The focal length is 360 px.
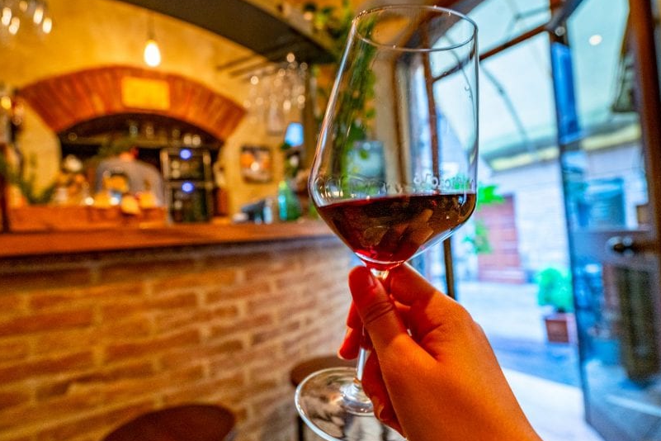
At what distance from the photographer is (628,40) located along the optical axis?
1700mm

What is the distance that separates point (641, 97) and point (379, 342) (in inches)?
67.9

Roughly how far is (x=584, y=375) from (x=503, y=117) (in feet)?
14.9

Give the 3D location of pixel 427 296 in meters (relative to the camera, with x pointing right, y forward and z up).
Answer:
(0.12, 0.47, -0.10)

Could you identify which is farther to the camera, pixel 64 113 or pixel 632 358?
pixel 64 113

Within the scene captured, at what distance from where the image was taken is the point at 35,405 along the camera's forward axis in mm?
963

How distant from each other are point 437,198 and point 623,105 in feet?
6.54

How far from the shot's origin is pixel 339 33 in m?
2.21

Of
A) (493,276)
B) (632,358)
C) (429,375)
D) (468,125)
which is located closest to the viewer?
(429,375)

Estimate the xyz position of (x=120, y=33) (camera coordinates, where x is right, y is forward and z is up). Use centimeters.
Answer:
(-181, 304, 160)

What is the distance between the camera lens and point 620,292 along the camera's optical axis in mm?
1902

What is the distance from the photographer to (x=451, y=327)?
0.43 meters

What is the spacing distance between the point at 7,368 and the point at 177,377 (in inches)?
18.8

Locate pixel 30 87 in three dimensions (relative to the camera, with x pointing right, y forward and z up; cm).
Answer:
(-231, 268, 102)

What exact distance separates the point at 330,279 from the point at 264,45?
1583mm

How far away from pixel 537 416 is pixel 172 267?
234 cm

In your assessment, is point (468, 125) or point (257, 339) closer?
point (468, 125)

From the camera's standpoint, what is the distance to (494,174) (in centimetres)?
656

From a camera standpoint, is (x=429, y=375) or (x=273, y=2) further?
(x=273, y=2)

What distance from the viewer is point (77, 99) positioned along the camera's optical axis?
9.37ft

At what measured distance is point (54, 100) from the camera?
2.77 m

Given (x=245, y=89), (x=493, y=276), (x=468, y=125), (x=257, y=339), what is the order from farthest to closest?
(x=493, y=276) → (x=245, y=89) → (x=257, y=339) → (x=468, y=125)

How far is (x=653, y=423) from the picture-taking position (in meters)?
1.68
